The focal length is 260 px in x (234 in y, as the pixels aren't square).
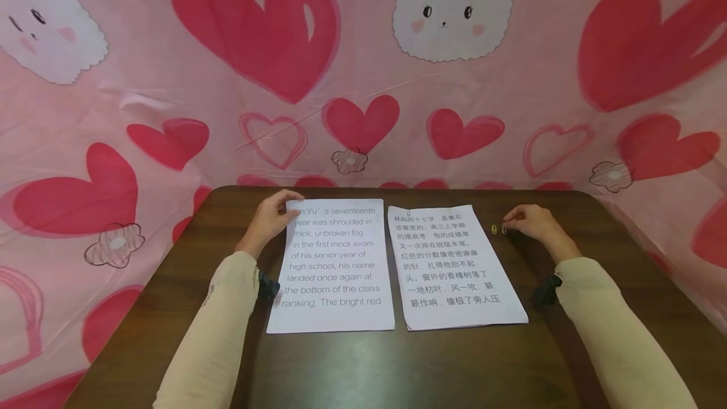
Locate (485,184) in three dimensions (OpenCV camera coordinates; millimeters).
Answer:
(315, -54, 685)

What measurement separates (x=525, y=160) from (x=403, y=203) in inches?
12.01

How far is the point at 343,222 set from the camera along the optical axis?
577 millimetres

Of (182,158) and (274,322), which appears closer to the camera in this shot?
(274,322)

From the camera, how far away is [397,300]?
47.3 centimetres

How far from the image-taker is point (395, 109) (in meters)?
0.535

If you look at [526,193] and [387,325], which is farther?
[526,193]

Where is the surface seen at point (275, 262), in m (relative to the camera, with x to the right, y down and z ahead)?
(-0.181, 0.132, 0.533)

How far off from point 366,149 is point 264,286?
15.08 inches

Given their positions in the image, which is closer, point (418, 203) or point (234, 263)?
point (234, 263)

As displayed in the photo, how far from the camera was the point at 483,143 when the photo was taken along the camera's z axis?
579mm

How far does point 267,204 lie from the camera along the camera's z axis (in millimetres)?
495

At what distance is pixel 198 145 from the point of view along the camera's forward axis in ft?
1.896

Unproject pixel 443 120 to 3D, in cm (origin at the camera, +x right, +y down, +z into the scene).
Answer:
(16.6, -19.3, 55.2)

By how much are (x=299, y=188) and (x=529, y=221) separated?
21.56 inches

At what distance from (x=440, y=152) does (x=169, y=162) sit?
60.8 cm

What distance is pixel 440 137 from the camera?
0.583 metres

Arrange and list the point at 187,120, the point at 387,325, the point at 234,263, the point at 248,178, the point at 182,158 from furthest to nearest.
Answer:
the point at 248,178, the point at 182,158, the point at 187,120, the point at 387,325, the point at 234,263

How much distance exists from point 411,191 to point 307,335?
44.3 centimetres

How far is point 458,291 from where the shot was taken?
48.9 centimetres

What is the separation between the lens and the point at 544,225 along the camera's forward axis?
1.572ft

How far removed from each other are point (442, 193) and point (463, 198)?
53 mm

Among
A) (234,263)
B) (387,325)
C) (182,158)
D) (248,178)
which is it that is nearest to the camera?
(234,263)
